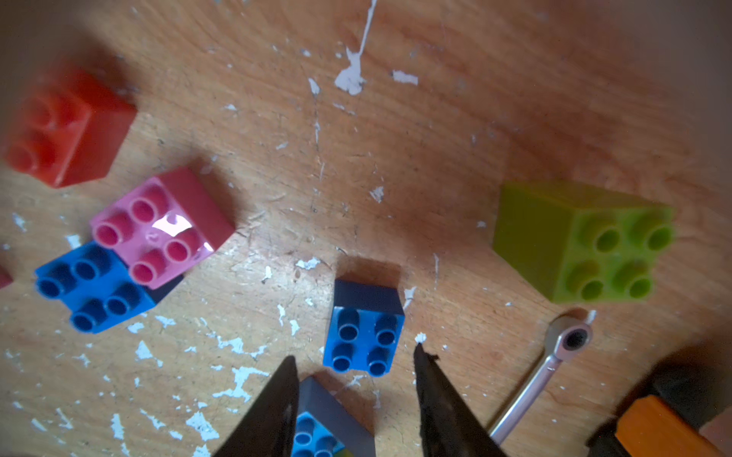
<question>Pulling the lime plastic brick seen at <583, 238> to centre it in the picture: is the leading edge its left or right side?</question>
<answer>left</answer>
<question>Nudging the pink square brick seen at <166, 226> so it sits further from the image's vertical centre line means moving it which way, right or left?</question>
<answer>left</answer>
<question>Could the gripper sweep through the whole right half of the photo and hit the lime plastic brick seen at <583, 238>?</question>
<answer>yes</answer>
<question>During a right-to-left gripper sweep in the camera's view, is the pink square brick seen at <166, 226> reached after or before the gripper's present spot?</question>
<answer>after</answer>
